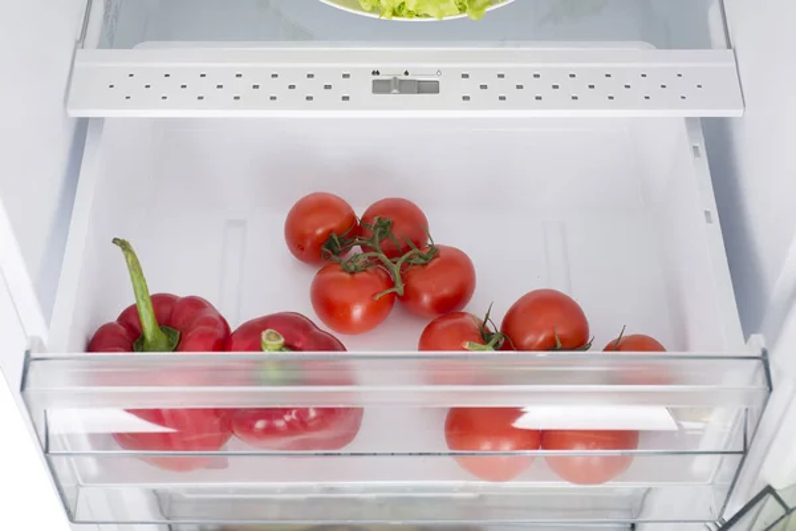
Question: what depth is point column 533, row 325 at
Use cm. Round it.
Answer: 97 cm, roughly.

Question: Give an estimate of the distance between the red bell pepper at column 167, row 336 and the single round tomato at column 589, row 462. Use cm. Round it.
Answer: It's about 29 cm.

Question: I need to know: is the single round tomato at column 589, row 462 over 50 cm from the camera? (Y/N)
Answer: Y

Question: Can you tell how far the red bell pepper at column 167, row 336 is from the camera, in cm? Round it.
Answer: It's about 96 cm away.

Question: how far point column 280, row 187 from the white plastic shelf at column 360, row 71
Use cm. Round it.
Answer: roughly 15 cm

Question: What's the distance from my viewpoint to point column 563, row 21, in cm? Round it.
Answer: Roughly 109 cm from the viewpoint.

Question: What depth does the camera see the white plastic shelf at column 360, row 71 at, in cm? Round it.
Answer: Somewhere near 98 cm.

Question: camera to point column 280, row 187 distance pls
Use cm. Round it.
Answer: Roughly 109 cm.

